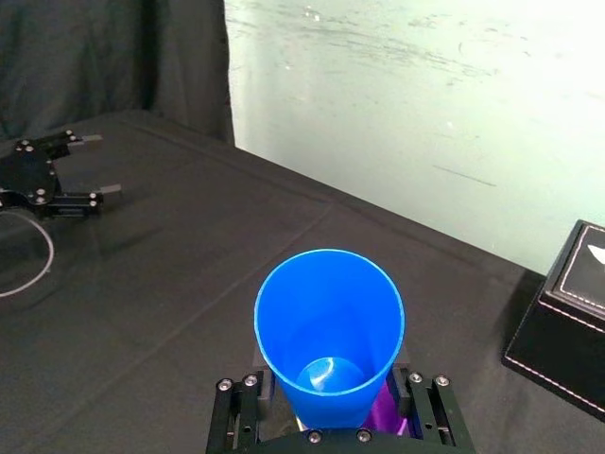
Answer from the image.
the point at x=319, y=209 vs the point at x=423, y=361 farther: the point at x=319, y=209
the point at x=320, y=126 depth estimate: 880 mm
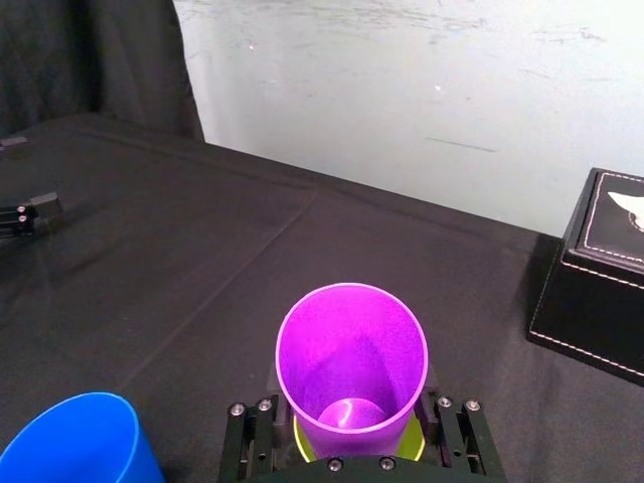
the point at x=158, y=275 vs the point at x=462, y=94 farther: the point at x=462, y=94
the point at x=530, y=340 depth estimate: 315 mm
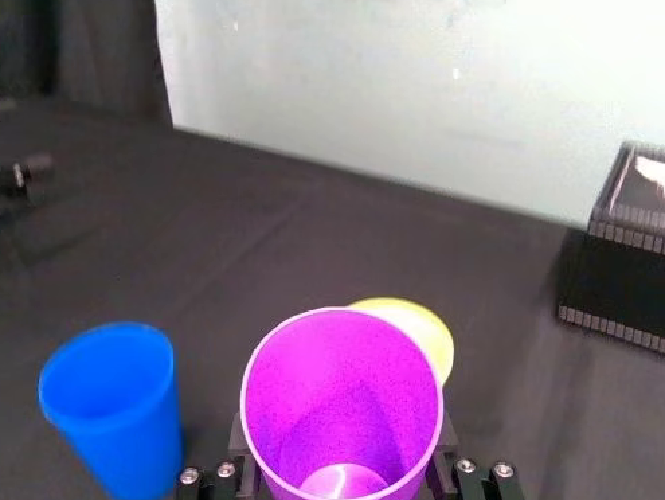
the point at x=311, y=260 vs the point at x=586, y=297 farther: the point at x=311, y=260
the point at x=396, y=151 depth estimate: 874 mm
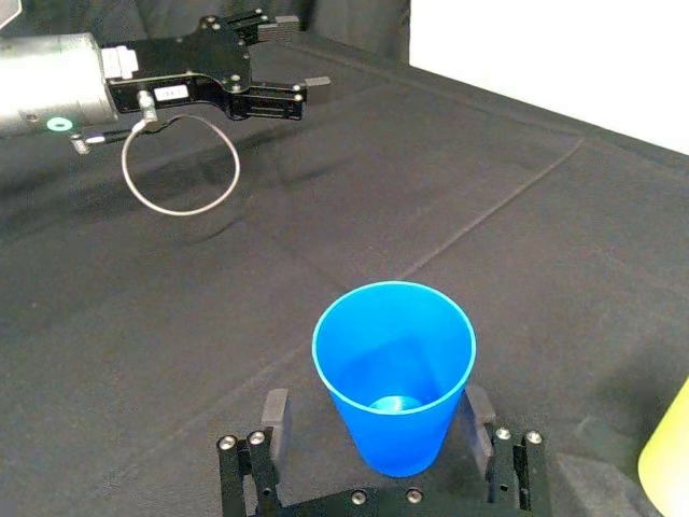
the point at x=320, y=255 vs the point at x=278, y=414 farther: the point at x=320, y=255
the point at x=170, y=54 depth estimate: 293 mm
